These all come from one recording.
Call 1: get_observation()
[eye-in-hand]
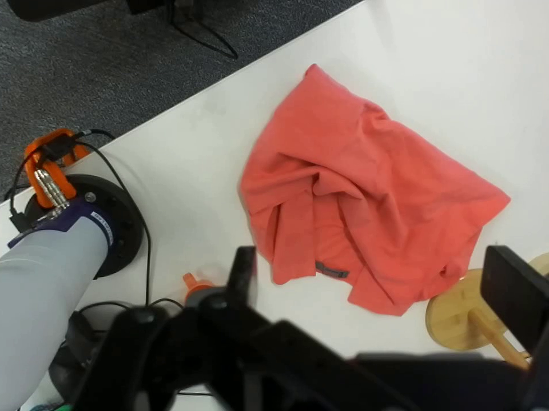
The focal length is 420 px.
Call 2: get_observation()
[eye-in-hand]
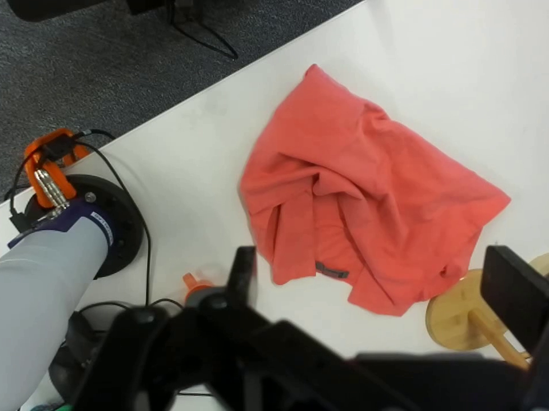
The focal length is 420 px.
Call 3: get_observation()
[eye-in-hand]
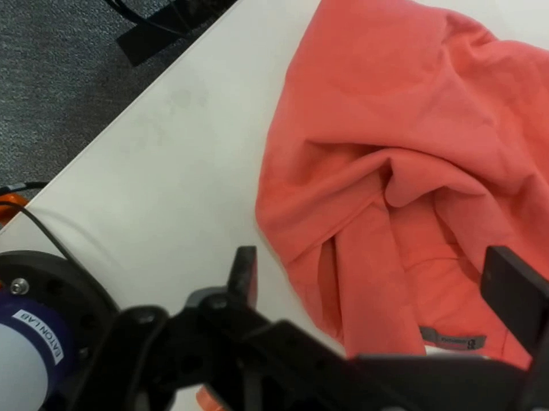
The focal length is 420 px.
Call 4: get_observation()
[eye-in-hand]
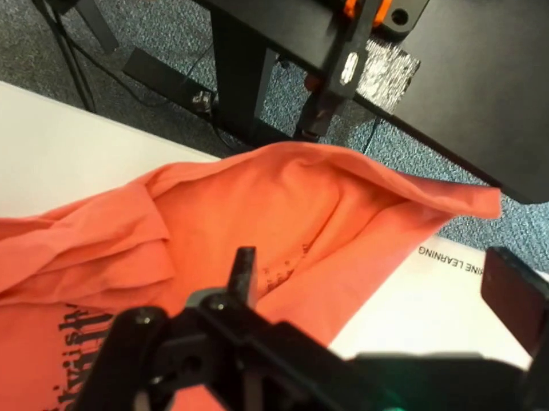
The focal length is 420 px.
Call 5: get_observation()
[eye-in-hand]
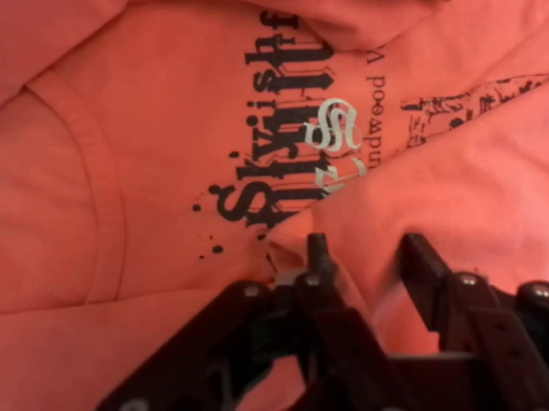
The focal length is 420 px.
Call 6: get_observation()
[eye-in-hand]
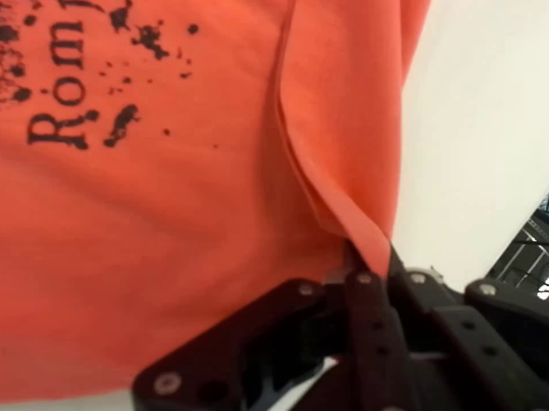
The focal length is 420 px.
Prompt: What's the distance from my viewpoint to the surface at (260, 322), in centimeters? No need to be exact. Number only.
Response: 11

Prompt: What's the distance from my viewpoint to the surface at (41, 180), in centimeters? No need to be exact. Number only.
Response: 16

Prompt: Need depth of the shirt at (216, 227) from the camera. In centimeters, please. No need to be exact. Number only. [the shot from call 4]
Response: 34

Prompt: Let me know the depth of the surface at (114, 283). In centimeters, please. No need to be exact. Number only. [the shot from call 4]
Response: 30

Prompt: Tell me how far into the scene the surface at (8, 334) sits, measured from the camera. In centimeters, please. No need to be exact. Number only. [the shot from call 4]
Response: 32

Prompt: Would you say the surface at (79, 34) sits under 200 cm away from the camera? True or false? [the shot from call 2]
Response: True

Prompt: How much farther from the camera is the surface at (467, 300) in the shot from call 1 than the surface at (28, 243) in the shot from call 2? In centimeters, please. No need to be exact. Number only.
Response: 24

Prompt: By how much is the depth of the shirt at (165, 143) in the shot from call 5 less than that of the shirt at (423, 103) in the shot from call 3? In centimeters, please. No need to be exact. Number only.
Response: 9

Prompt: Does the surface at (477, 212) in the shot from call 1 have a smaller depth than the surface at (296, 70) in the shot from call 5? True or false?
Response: False

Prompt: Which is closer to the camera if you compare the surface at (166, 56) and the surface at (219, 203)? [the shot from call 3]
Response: surface at (219, 203)

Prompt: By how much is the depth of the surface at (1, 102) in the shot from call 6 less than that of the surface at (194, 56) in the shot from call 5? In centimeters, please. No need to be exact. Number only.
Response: 4

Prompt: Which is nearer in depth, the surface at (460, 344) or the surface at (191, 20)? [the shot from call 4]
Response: surface at (460, 344)

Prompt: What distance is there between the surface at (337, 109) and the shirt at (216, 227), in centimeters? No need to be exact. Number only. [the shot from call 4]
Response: 14

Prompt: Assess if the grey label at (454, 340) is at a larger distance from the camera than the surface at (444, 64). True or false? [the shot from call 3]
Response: True

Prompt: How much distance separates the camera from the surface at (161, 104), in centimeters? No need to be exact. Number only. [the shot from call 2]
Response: 129

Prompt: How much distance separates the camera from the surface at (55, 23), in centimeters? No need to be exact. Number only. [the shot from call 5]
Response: 18

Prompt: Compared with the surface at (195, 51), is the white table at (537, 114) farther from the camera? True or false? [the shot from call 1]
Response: False

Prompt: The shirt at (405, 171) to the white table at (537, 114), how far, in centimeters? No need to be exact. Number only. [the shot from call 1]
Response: 22

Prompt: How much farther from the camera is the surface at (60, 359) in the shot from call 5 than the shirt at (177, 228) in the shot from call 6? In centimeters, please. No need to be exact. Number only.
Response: 3

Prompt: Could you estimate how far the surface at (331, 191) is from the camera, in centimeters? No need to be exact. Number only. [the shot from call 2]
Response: 58

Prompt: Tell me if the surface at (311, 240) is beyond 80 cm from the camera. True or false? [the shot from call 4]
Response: False

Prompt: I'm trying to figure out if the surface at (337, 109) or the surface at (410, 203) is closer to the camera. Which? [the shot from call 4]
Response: surface at (337, 109)

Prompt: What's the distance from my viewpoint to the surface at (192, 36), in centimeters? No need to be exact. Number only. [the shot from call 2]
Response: 123

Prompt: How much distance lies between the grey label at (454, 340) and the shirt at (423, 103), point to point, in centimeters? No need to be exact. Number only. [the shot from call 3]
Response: 21

